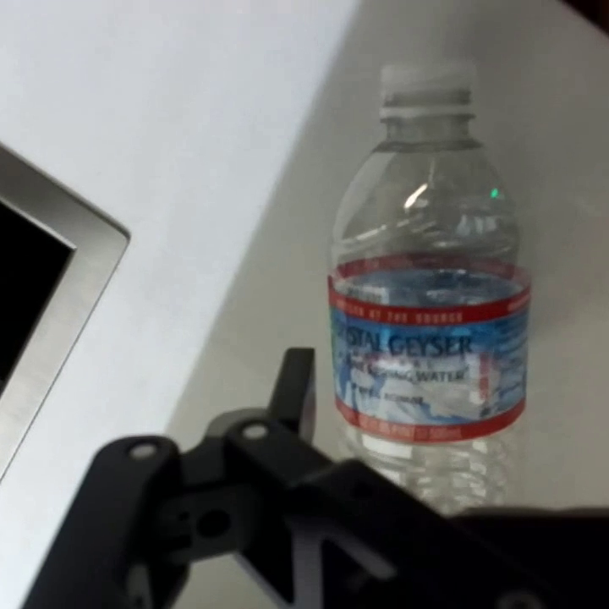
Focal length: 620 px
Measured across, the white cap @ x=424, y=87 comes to 0.5 inches.
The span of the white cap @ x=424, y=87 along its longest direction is 1.0 inches.
